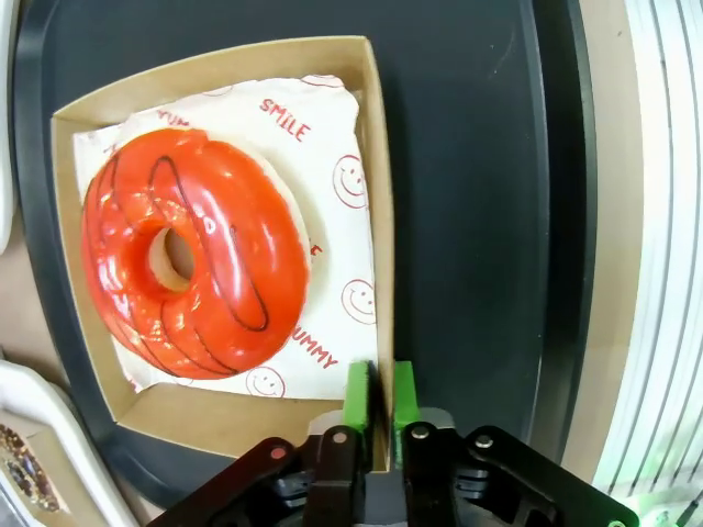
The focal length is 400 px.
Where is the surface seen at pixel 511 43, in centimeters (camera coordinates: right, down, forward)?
(5.3, -8.4, 11.4)

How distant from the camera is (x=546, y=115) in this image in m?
0.121

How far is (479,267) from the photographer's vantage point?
142mm

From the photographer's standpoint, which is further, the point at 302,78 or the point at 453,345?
the point at 453,345

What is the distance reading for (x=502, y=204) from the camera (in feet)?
0.439

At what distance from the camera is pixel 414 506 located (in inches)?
2.97

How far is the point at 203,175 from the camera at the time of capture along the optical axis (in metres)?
0.109

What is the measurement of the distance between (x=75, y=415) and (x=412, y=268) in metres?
0.244

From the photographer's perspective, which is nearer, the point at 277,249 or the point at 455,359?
the point at 277,249

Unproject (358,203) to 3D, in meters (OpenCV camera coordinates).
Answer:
(0.000, -0.028, 0.135)

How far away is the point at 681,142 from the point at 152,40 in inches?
13.69

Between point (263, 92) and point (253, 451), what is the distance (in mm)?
117

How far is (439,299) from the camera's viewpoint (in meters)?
0.148

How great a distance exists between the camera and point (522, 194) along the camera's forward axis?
0.431ft

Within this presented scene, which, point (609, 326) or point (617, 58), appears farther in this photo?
point (609, 326)

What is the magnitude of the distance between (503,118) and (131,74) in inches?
6.04

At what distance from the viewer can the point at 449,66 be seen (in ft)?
0.396
